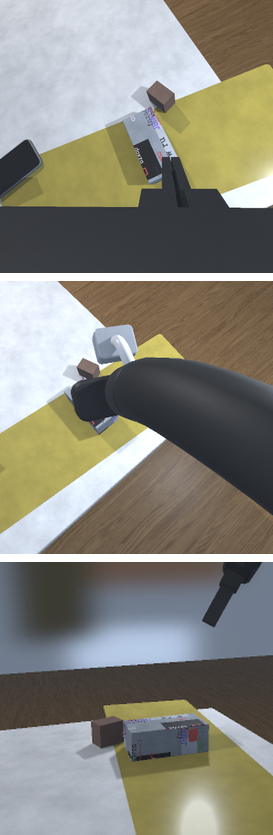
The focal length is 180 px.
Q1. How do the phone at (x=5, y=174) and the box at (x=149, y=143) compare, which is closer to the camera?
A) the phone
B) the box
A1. B

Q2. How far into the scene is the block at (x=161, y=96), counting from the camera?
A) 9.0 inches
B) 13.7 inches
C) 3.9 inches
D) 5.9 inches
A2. B

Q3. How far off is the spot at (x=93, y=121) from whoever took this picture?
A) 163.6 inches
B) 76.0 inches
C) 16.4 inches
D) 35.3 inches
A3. C

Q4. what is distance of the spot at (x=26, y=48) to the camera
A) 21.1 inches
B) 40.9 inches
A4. A

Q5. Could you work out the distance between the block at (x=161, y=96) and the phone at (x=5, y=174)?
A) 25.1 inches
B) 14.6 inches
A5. B

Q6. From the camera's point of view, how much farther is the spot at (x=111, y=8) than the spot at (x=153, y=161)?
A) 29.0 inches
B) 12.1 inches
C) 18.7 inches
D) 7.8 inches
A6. D

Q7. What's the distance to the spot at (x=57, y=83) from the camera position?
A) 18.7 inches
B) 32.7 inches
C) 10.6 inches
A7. A

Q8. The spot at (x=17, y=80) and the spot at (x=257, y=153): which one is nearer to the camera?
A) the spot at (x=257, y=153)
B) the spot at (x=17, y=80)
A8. A

